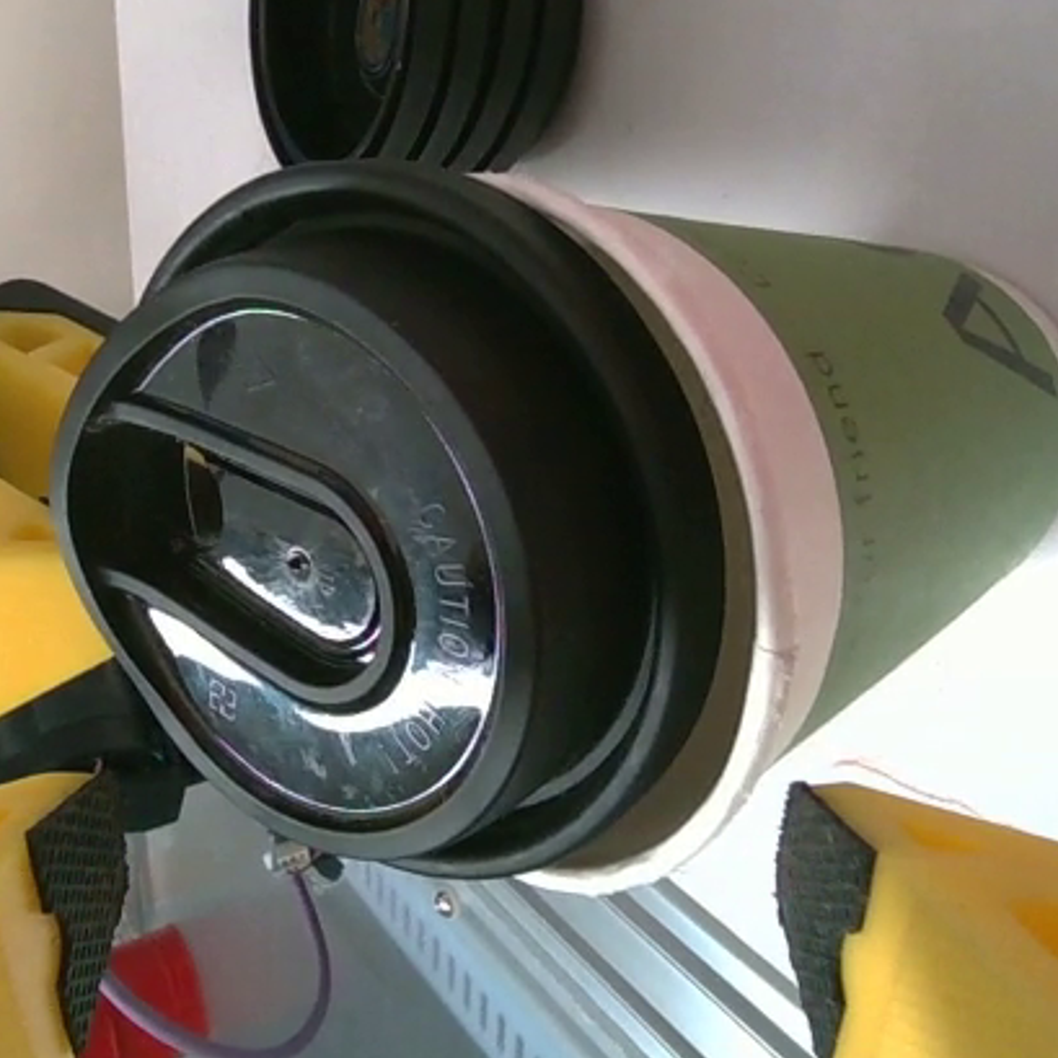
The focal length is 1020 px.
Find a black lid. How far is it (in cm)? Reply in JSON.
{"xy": [394, 567], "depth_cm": 10.0}
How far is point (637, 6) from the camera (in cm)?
23.6
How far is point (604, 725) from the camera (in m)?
0.101
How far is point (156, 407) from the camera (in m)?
0.117
